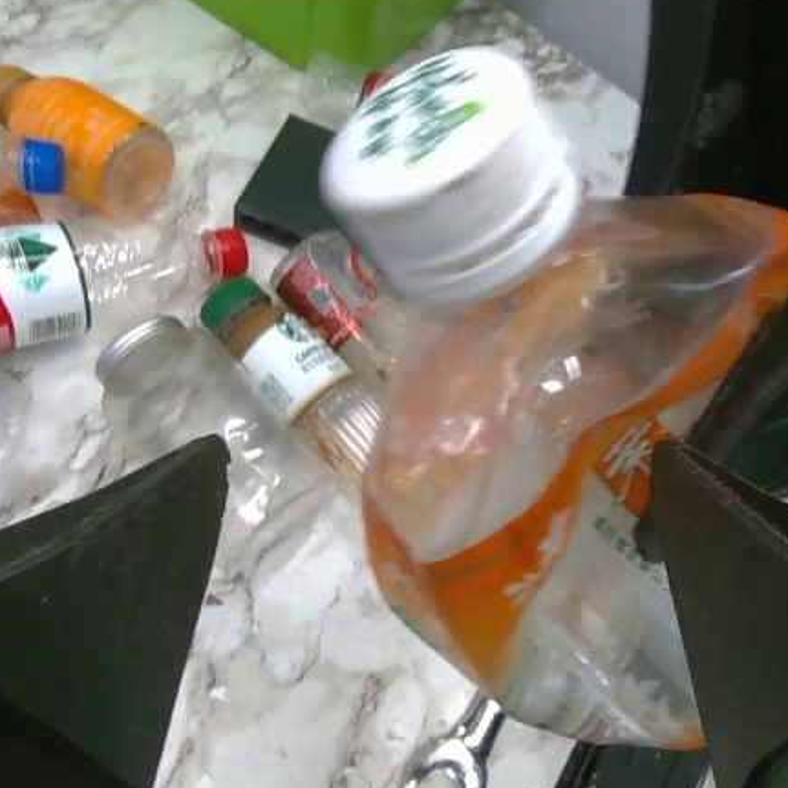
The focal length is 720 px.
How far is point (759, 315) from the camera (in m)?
0.14
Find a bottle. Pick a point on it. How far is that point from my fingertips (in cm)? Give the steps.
Where the fingertips would meet: at (437, 456), depth ≈ 14.9 cm
Bottle: at (8, 287), depth ≈ 35.9 cm
Forward = object depth − fingertip depth = 35.9 − 14.9 = 21.0 cm
Right of the fingertips ≈ -22.7 cm
Down from the fingertips ≈ -5.8 cm
Straight-line distance = √(forward² + right² + down²) = √(21.0² + (-22.7)² + (-5.8)²) = 31.5 cm
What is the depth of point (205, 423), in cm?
42.3
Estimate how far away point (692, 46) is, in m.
0.15
